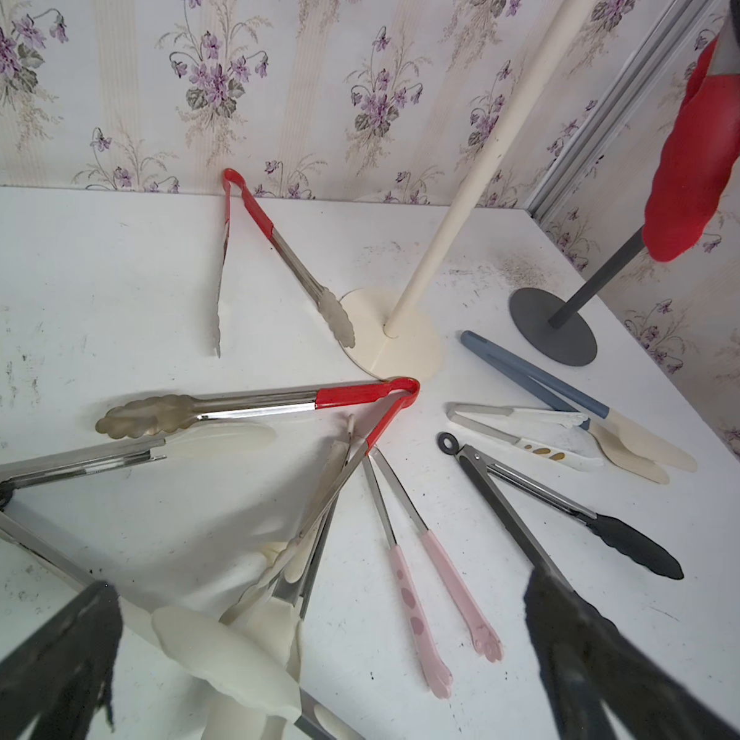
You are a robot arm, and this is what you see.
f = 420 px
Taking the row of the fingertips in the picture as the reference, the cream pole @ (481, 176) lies above it.
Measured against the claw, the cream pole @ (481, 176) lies right.
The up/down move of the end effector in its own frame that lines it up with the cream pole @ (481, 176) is 6.3 centimetres up.
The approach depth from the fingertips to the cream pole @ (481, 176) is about 31.1 centimetres.
